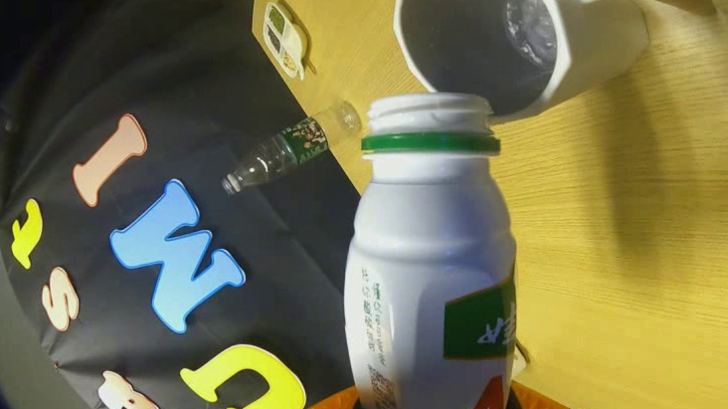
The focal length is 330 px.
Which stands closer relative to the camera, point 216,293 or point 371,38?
point 371,38

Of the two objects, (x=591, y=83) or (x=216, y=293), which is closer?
(x=591, y=83)

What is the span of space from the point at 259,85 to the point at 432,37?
780 mm

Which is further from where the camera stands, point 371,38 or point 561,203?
point 371,38

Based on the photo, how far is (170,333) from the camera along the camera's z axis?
703 millimetres

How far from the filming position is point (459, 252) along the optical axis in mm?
79

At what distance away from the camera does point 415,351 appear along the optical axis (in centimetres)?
8.0

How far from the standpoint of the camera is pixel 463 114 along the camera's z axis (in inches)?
3.35

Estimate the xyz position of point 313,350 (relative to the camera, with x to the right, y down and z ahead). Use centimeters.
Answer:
(-14.3, 40.3, 73.1)

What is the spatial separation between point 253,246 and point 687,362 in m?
0.854

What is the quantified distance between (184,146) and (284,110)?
289 millimetres

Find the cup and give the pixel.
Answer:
[513,30]

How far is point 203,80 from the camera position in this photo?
79.4 centimetres

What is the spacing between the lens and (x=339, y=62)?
42.1cm

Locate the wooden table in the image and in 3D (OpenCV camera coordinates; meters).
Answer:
[692, 239], at (0.250, 0.016, 0.156)

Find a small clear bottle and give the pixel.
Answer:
(289, 151)

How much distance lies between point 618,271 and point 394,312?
0.291 meters

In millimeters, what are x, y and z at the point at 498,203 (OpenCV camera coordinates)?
(38, -1, 88)

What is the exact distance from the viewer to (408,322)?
0.261 ft

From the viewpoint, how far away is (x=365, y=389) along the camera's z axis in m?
0.097
